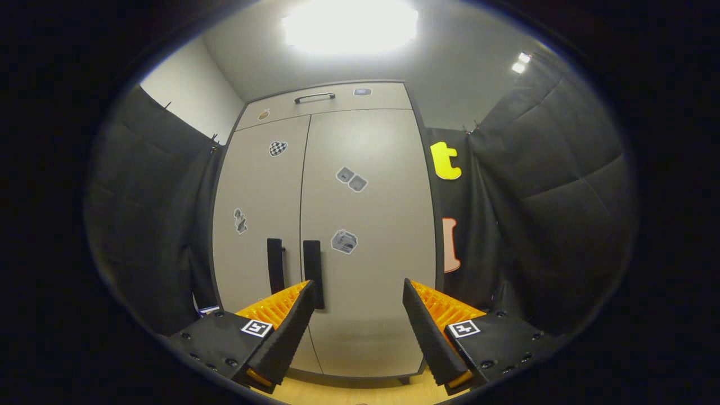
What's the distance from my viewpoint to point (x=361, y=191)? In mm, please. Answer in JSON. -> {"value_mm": 334}
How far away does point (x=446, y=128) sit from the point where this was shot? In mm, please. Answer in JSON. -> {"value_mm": 1121}
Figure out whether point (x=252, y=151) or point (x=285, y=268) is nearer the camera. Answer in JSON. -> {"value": "point (x=285, y=268)"}
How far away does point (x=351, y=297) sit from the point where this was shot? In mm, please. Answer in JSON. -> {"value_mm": 292}
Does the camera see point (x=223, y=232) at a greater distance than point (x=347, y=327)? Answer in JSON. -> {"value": true}
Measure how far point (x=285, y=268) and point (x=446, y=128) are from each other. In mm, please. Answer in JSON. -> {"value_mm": 1377}
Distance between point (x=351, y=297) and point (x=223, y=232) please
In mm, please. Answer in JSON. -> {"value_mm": 336}
